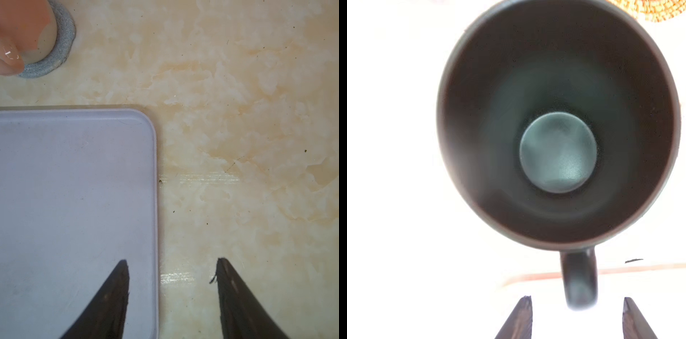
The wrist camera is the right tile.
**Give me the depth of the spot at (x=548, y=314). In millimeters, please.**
About 184mm

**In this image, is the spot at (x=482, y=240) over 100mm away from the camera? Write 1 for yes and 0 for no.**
1

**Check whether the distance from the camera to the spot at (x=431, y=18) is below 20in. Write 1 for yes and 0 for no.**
1

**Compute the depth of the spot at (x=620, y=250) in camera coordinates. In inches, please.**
About 7.1in

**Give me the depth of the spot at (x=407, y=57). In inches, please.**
About 8.6in

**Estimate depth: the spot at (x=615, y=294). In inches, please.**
About 6.9in

